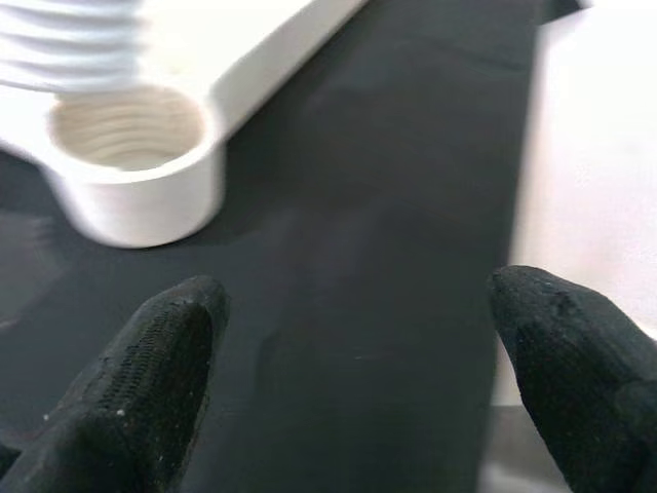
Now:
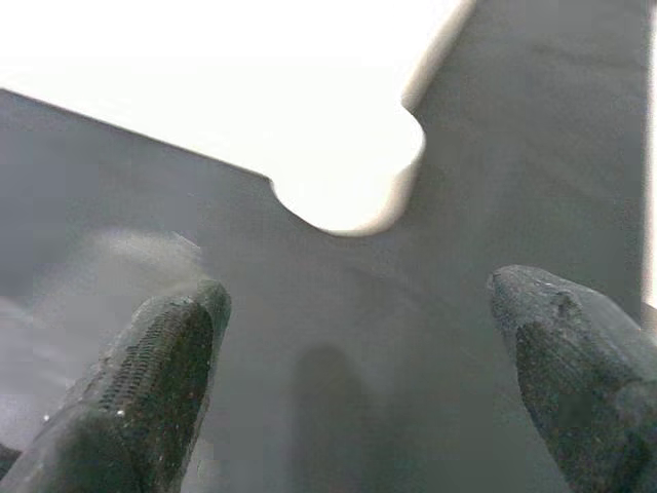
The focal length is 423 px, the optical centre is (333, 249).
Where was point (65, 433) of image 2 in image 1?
on the gripper
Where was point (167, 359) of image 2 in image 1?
on the gripper
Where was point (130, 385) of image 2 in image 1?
on the gripper
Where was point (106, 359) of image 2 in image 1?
on the gripper
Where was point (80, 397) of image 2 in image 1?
on the gripper
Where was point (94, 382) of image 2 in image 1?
on the gripper
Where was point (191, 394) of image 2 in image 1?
on the gripper
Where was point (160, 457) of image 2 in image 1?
on the gripper
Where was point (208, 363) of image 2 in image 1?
on the gripper
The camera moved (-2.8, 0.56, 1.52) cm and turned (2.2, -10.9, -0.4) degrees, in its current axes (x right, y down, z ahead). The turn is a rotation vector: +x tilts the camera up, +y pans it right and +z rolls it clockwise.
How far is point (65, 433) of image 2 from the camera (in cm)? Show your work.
Same point in image 1: it moves with the camera, so can't triangulate
Depth: about 5.6 cm
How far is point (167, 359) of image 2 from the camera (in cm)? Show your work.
Same point in image 1: it moves with the camera, so can't triangulate
Depth: about 6.8 cm
